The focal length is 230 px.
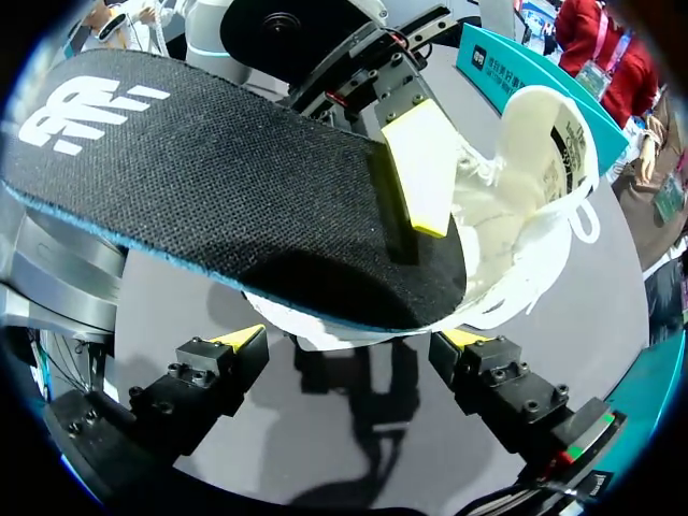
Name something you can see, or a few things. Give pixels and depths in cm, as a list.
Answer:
- insole (215, 183): 3.7 cm

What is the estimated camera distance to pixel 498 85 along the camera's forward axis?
0.28 m

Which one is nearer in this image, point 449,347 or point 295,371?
point 449,347

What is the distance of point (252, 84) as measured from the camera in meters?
0.37

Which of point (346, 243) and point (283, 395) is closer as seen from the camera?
point (346, 243)

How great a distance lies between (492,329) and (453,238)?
0.429 ft

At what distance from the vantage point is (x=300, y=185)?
51 millimetres

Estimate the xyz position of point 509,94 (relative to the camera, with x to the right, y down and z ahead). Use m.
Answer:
(0.287, -0.277, 0.261)

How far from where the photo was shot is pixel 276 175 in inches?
1.87

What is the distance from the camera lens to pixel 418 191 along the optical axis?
6.4 cm

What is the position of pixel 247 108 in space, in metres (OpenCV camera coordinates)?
(-0.025, -0.035, 0.044)

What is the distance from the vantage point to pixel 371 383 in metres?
0.16

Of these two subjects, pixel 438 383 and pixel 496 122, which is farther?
pixel 496 122

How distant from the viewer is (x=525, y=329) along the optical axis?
163 mm

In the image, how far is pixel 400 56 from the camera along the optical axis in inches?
2.83

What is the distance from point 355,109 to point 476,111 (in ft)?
1.12

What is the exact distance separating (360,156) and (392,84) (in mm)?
39

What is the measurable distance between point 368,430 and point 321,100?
229mm
